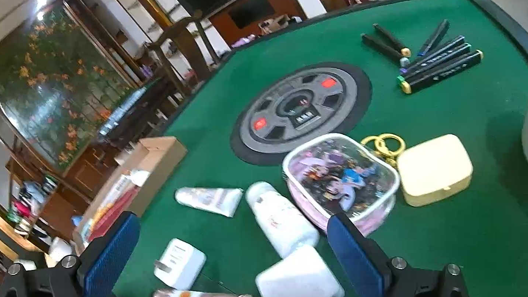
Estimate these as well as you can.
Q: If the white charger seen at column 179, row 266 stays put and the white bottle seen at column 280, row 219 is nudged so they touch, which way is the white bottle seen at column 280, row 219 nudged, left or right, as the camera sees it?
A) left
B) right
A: A
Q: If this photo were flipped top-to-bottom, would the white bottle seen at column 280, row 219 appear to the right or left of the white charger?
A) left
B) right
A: B
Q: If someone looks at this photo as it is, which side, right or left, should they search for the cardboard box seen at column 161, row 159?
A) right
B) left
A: B
